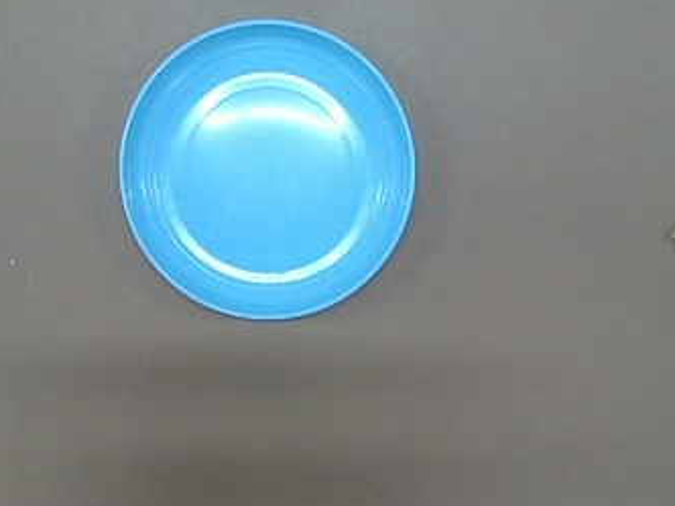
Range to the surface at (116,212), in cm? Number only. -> 55.2
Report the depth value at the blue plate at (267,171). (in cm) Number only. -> 55.0
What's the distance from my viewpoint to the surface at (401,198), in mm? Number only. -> 549
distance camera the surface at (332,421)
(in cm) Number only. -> 58.0
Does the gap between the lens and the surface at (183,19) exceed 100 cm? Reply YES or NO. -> NO
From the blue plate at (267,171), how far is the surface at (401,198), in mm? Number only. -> 94
